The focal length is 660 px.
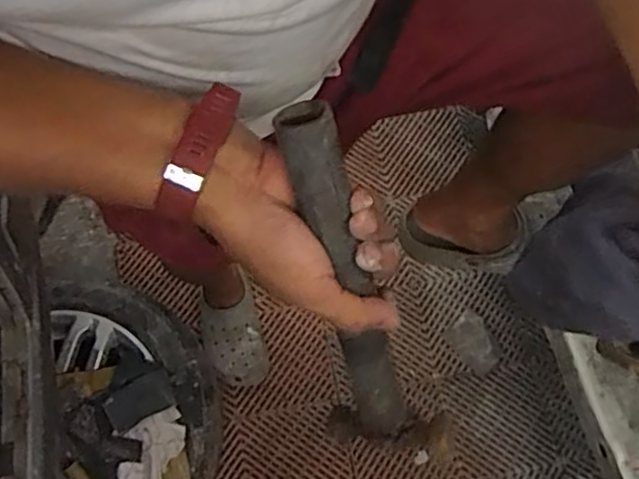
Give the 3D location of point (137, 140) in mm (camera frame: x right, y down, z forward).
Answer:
(-101, -55, 370)

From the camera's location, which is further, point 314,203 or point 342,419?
point 342,419

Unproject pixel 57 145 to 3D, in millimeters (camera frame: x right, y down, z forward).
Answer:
(-144, -51, 364)

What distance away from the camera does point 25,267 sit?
701mm

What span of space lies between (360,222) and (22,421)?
17.79 inches

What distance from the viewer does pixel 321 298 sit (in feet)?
1.253

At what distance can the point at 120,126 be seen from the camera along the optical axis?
1.221 ft

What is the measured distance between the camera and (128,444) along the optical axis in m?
1.084

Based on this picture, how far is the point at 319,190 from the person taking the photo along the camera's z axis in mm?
369

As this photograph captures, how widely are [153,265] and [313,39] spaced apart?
1.074 meters

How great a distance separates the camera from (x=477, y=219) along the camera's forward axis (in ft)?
2.694

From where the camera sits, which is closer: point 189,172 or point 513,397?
point 189,172

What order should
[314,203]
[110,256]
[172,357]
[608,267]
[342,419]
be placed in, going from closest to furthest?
[608,267], [314,203], [342,419], [172,357], [110,256]

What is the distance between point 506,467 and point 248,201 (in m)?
1.117

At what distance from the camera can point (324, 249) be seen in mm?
387

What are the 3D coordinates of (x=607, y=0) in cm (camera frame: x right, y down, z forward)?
(13.9, -11.6, 32.1)

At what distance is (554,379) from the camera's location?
1356 millimetres

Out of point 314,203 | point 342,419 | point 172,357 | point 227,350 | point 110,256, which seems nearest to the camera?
point 314,203

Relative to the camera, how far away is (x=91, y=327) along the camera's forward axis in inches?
47.16

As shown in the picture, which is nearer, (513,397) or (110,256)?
(513,397)

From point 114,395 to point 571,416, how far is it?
88.4cm

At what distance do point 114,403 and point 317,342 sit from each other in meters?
0.435

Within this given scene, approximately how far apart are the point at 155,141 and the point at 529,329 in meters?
1.165
